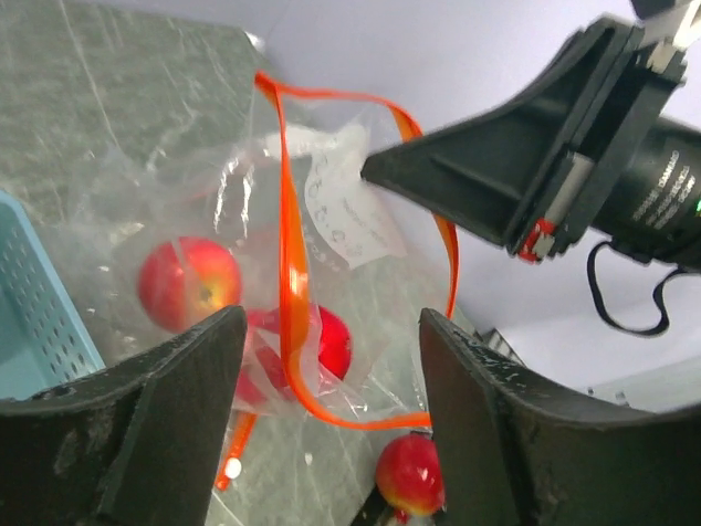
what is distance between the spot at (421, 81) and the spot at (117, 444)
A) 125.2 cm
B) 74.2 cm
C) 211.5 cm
B) 74.2 cm
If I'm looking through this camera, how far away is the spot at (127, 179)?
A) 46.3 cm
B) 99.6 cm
A) 46.3 cm
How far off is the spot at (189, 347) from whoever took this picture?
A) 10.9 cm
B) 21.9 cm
A) 10.9 cm
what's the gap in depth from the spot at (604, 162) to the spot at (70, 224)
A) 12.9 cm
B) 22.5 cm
B) 22.5 cm
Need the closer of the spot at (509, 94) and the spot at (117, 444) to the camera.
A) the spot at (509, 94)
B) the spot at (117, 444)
B) the spot at (117, 444)
